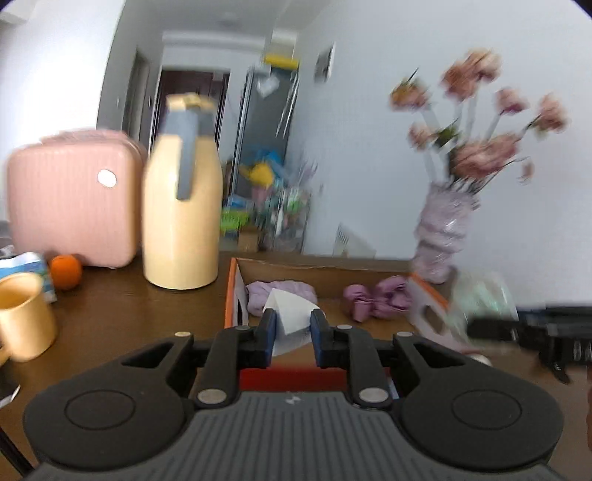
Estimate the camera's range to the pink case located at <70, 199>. Approx. 351 mm
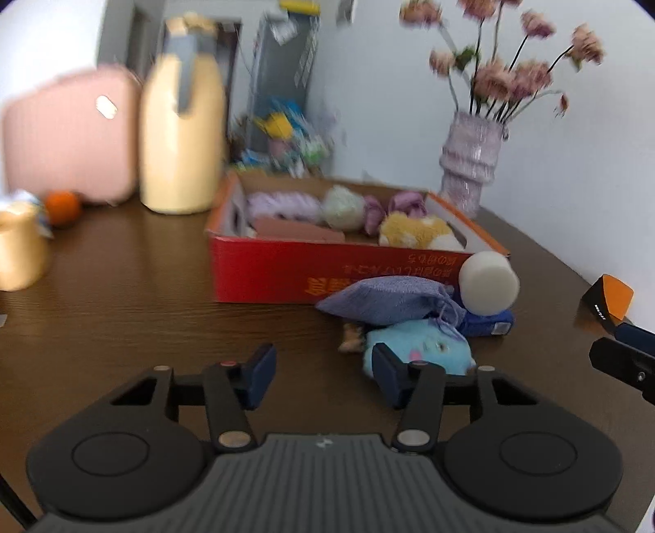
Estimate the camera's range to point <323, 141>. Approx. 1982 mm
